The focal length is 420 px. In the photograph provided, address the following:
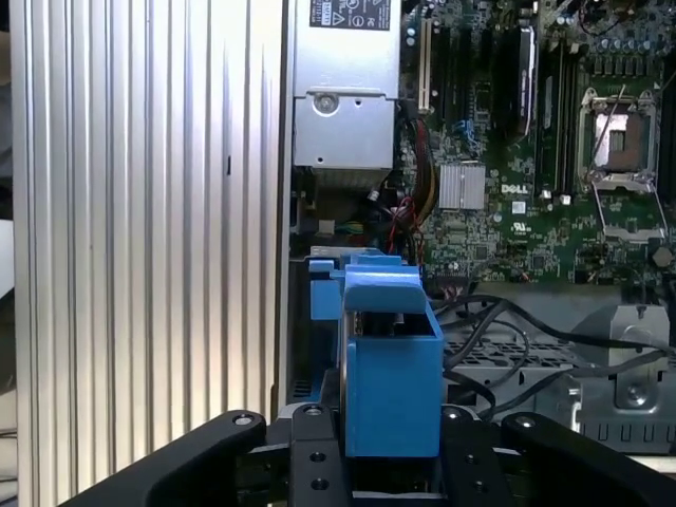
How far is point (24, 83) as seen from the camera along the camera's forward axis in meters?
0.42

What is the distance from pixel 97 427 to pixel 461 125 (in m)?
0.48

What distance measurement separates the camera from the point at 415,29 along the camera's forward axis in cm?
39.7

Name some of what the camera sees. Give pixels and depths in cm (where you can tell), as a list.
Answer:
- board [548,158]: 39.3 cm
- disk [391,359]: 9.8 cm
- black sticker [348,12]
- grey box [343,107]: 26.3 cm

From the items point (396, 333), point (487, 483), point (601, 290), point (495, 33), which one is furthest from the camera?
point (601, 290)

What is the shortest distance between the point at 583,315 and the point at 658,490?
1.338 ft

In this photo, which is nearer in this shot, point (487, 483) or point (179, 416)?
point (487, 483)

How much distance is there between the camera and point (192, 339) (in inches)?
17.14

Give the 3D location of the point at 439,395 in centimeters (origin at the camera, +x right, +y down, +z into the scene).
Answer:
(2.4, 3.2, 9.8)

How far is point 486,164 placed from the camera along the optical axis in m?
0.41

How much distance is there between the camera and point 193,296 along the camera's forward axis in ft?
1.43

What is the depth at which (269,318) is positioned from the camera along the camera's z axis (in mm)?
435

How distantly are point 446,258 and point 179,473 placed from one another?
36.2 centimetres

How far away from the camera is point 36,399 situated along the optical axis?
435 millimetres

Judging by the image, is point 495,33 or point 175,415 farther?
point 175,415

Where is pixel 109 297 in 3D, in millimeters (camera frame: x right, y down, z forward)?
(-238, 40, 433)

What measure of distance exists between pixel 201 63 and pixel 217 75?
20 millimetres

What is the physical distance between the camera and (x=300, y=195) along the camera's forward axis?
0.961 ft
